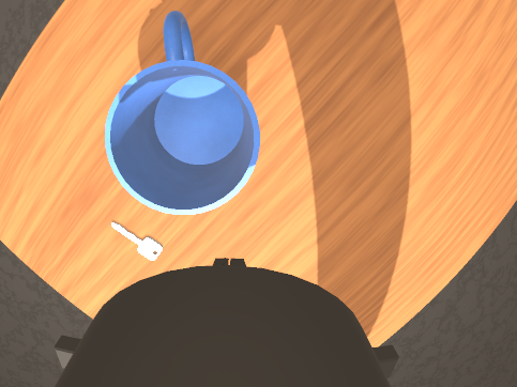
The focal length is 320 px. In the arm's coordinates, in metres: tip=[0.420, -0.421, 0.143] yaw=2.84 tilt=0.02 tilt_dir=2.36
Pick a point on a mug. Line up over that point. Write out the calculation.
Mug: at (182, 130)
Going straight down, the gripper lands at: (228, 169)
Gap right in the picture: about -0.039 m
Gap up in the picture: about 0.033 m
Picture right, in the arm's axes = (cos(yaw), sin(yaw)) = (cos(2.84), sin(2.84)) = (-0.955, 0.297)
Picture up, in the arm's axes = (-sin(yaw), cos(yaw)) = (-0.297, -0.955)
Move = gap right * picture right + gap up * picture up = -0.039 * (-0.955, 0.297) + 0.033 * (-0.297, -0.955) = (0.027, -0.043) m
Target = tip + move = (0.420, -0.421) + (0.027, -0.043) = (0.447, -0.464) m
Distance to move = sqrt(0.027^2 + (-0.043)^2) = 0.051 m
Lined up to begin with (within 0.02 m)? 0.051 >= 0.02, so no
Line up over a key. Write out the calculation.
Key: at (145, 244)
Going straight down, the gripper lands at: (228, 169)
Gap right in the picture: about -0.076 m
Gap up in the picture: about -0.072 m
Picture right, in the arm's axes = (cos(yaw), sin(yaw)) = (cos(2.84), sin(2.84)) = (-0.955, 0.297)
Picture up, in the arm's axes = (-sin(yaw), cos(yaw)) = (-0.297, -0.955)
Move = gap right * picture right + gap up * picture up = -0.076 * (-0.955, 0.297) + (-0.072) * (-0.297, -0.955) = (0.094, 0.046) m
Target = tip + move = (0.420, -0.421) + (0.094, 0.046) = (0.514, -0.375) m
Distance to move = sqrt(0.094^2 + 0.046^2) = 0.105 m
Lined up to begin with (within 0.02 m)? 0.105 >= 0.02, so no
